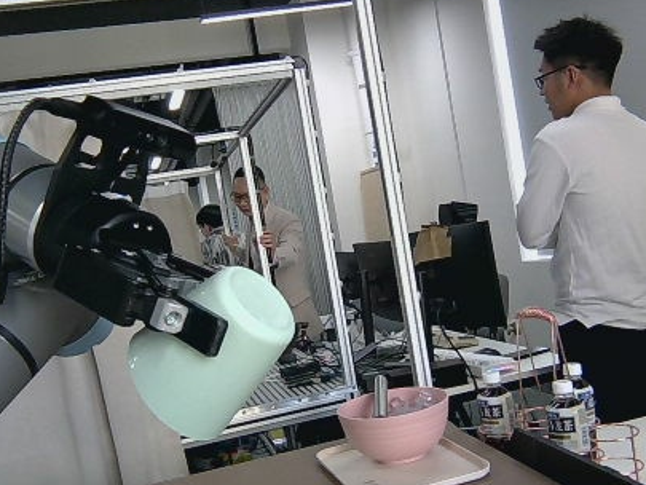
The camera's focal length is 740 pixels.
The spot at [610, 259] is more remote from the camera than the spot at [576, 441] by 91 cm.
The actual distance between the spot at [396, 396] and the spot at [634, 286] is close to 101 cm.
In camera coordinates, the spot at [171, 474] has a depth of 193 cm.
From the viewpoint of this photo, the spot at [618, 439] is 128 cm away.
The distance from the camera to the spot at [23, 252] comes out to 52 cm.
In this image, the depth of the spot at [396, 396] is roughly 137 cm.
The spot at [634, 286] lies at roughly 205 cm from the camera.
